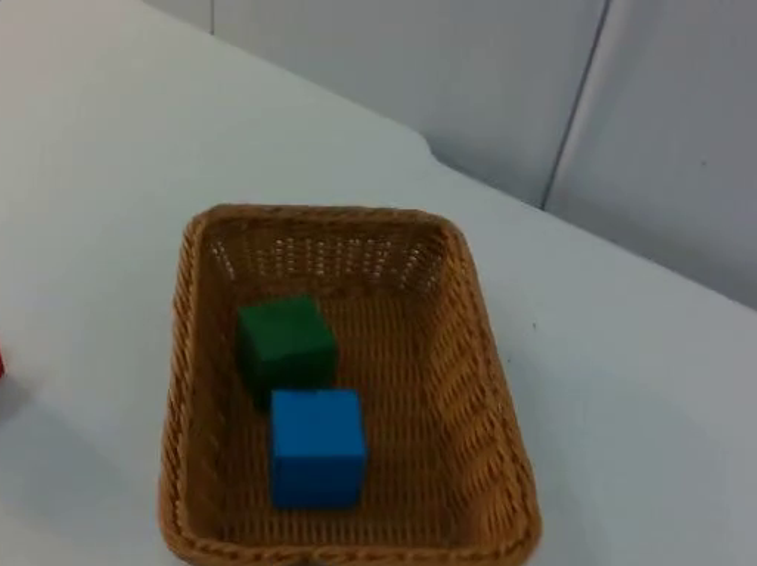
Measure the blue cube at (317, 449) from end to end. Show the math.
Actual size ≈ 6.8 cm
Opposite edges: (317, 391), (317, 507)
Apparent size = 507 − 391 = 116 px
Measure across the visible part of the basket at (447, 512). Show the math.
Actual size ≈ 19.8 cm
Opposite edges: (168, 394), (511, 400)
Apparent size = √((511 − 168)² + (400 − 394)²) = 343 px
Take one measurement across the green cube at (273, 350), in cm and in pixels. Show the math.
Actual size ≈ 6.4 cm
Opposite edges: (238, 363), (330, 331)
Apparent size = √((330 − 238)² + (363 − 331)²) = 97 px
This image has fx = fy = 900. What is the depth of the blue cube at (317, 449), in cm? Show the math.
Depth = focal length × actual size ÷ apparent size = 900 × 6.8 ÷ 116 = 52.8 cm
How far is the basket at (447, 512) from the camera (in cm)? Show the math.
Depth = focal length × actual size ÷ apparent size = 900 × 19.8 ÷ 343 = 52.0 cm
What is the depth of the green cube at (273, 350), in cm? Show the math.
Depth = focal length × actual size ÷ apparent size = 900 × 6.4 ÷ 97 = 59.4 cm
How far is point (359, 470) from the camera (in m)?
0.503
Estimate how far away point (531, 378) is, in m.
0.627
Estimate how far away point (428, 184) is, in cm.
78.6
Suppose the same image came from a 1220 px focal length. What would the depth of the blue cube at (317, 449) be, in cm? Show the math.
Depth = focal length × actual size ÷ apparent size = 1220 × 6.8 ÷ 116 = 71.5 cm
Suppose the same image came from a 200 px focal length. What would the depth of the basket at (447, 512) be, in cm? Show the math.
Depth = focal length × actual size ÷ apparent size = 200 × 19.8 ÷ 343 = 11.5 cm
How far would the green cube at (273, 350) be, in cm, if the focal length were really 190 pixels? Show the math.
Depth = focal length × actual size ÷ apparent size = 190 × 6.4 ÷ 97 = 12.5 cm
